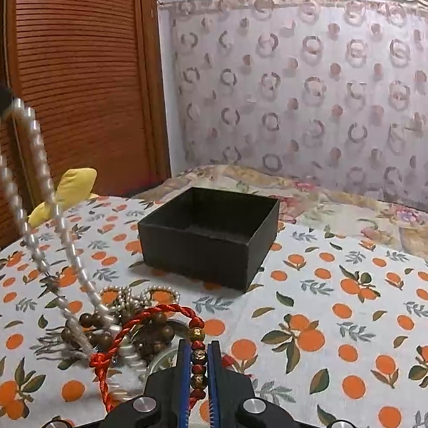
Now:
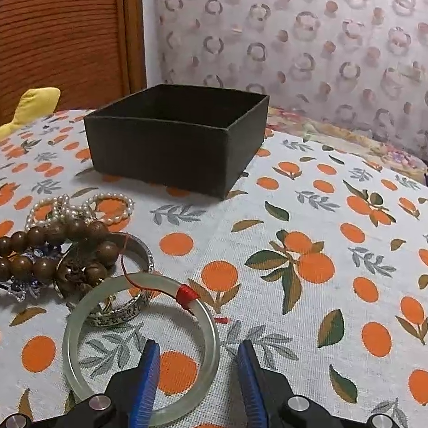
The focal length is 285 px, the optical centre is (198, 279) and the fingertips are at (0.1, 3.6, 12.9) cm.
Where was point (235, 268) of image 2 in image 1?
[254, 343]
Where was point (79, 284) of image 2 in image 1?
[148, 355]
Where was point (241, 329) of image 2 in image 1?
[258, 384]
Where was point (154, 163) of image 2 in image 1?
[194, 264]
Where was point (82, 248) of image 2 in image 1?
[148, 329]
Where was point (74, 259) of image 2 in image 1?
[144, 337]
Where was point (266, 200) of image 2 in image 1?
[277, 290]
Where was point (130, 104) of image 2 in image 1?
[170, 208]
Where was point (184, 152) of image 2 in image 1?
[217, 258]
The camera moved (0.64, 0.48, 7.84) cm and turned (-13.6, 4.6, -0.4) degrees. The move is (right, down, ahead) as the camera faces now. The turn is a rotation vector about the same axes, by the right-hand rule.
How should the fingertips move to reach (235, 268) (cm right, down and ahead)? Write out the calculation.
Same point in image 1: (254, 343)
Lens distortion: small
With the camera's turn undone = (254, 343) rotated by (13.6, -4.6, 0.4) degrees = (229, 274)
Shift in x = 229 - 235 = -6 px, too small to triangulate
Depth ≈ 16.5 cm
Right of the camera = (x - centre x) * depth / focal length = (235 - 198) * 16.5 / 285 = 2.1 cm
Down from the camera = (y - centre y) * depth / focal length = (268 - 279) * 16.5 / 285 = -0.6 cm
Offset = (right, down, depth) - fingertips = (2.1, -0.6, 16.5) - (0.1, 3.6, 12.9) = (2.0, -4.2, 3.6) cm
Between the fingers? no
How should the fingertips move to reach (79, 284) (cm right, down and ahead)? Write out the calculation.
Same point in image 1: (148, 355)
Lens distortion: too large to triangulate
Depth ≈ 14.6 cm
Right of the camera ≈ -6.5 cm
Down from the camera ≈ 0.3 cm
Offset = (right, down, depth) - fingertips = (-6.5, 0.3, 14.6) - (0.1, 3.6, 12.9) = (-6.6, -3.3, 1.7) cm
Between the fingers? no
